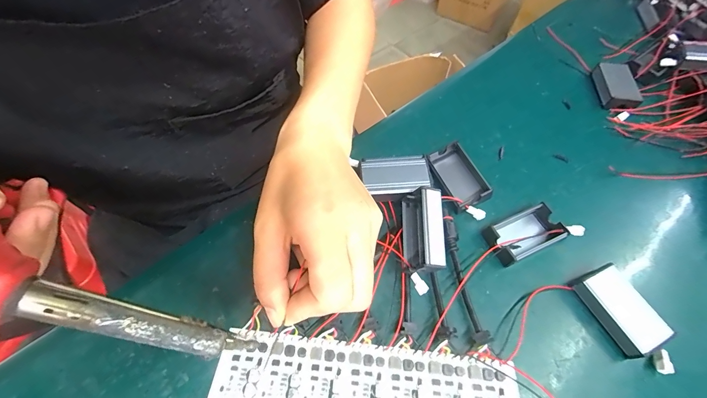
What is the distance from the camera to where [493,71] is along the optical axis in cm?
33.8

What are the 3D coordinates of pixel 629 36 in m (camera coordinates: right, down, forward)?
(0.321, -0.189, 0.376)

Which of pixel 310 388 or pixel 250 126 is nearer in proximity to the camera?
pixel 310 388

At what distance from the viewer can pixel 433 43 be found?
161.4 centimetres

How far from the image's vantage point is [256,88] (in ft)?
0.840

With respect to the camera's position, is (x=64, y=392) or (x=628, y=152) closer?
(x=64, y=392)

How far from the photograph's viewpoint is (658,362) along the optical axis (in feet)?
0.658

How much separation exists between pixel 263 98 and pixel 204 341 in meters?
0.192

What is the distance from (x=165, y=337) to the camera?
15.3cm

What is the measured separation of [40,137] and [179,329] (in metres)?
0.152

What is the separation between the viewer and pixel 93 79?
0.634 ft

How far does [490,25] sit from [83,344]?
187.9 centimetres

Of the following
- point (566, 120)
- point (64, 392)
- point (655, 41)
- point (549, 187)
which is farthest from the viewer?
point (655, 41)

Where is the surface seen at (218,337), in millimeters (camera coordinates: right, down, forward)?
(-69, 70, 165)

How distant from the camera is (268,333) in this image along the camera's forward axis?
0.663ft

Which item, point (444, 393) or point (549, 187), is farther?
point (549, 187)

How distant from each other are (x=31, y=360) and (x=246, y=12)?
239 millimetres

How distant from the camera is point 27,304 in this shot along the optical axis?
133mm

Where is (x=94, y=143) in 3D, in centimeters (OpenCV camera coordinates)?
(-17.4, -3.7, 21.7)

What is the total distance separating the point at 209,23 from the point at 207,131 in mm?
116

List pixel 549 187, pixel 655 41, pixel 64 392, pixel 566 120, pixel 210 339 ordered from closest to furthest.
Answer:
1. pixel 210 339
2. pixel 64 392
3. pixel 549 187
4. pixel 566 120
5. pixel 655 41

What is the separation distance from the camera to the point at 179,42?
18.3 centimetres

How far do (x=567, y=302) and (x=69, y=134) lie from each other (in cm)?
35.1
